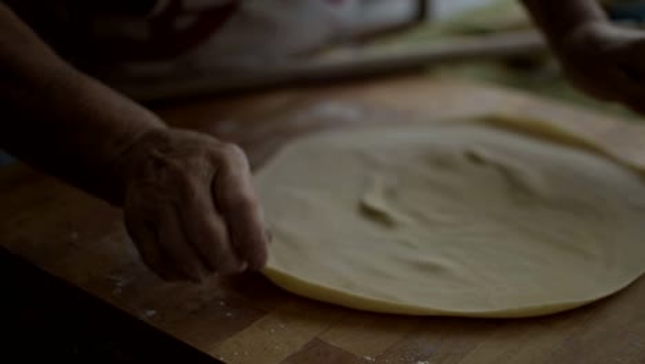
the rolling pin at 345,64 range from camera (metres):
1.33
